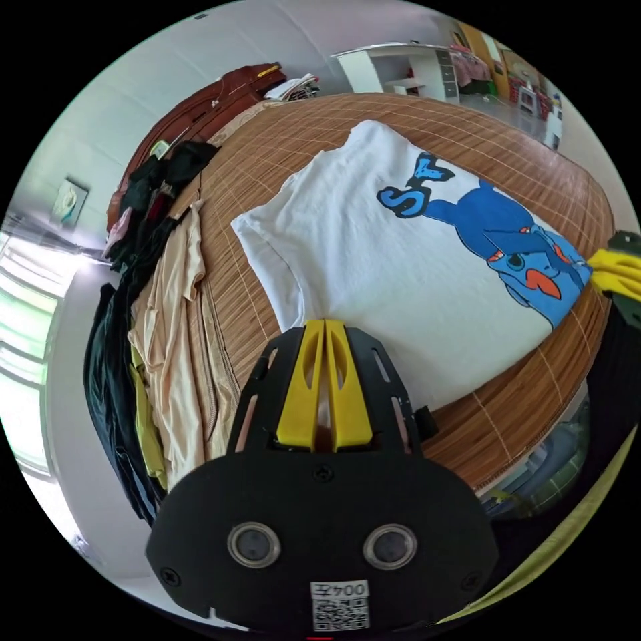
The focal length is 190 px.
Depth to the surface at 249,362, please.
Answer: 12.8 inches, roughly.
Checking: how far is the surface at 322,188 from my camera right now?
Answer: About 13.8 inches from the camera.
If I'm looking through this camera, how far away is the surface at 309,250?
Answer: 12.5 inches.
Based on this photo, what's the distance between the surface at 362,167 and the surface at 166,370?
Answer: Estimated: 27.8 inches.
Depth to the surface at 362,167, please.
Answer: 12.5 inches or so.
i need the depth for the surface at 404,319
Answer: Roughly 8.4 inches.
9 inches — is the surface at 166,370 closer than that to the camera?
Answer: nope
